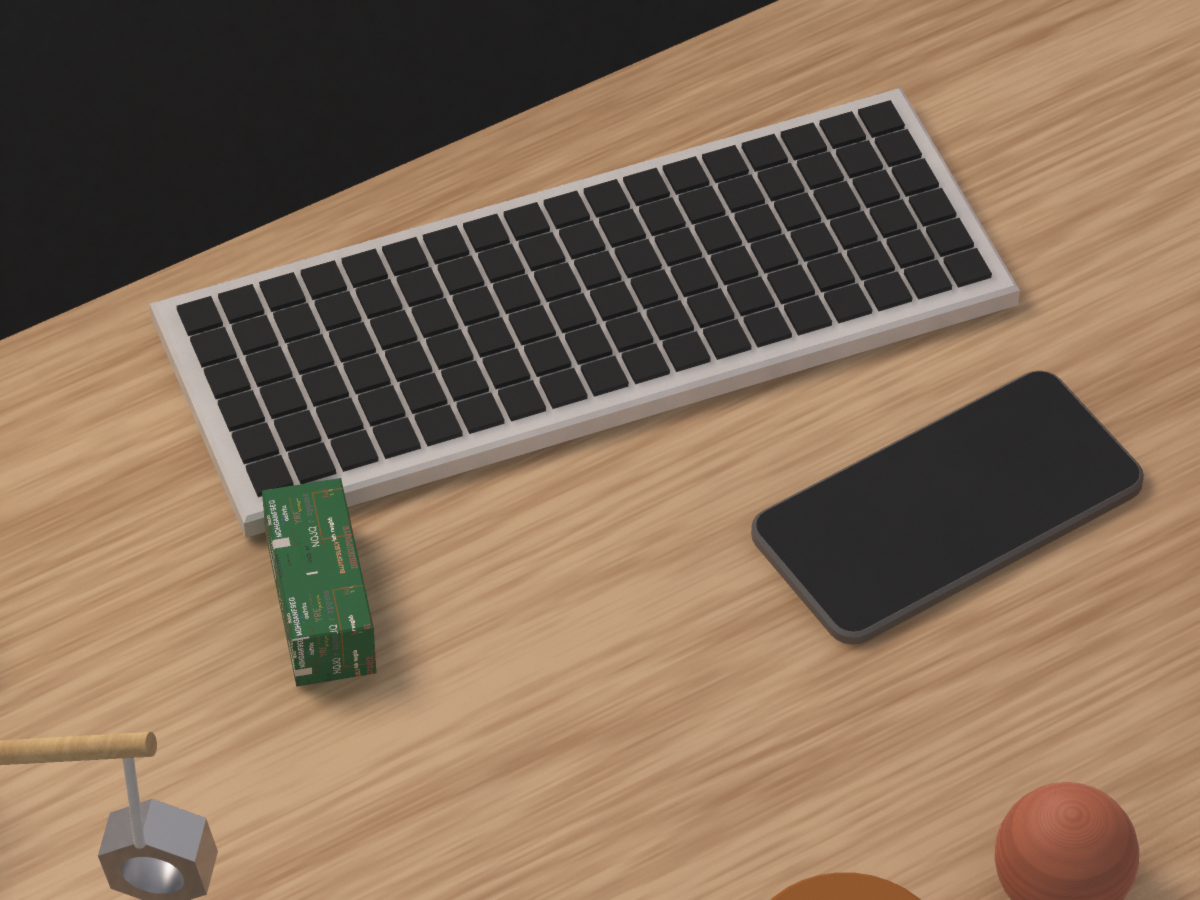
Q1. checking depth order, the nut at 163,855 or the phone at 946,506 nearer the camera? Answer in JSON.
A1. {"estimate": "nut"}

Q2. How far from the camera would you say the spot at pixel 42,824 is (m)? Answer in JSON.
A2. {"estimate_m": 1.83}

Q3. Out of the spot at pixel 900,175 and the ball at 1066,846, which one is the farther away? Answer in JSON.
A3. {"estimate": "spot at pixel 900,175"}

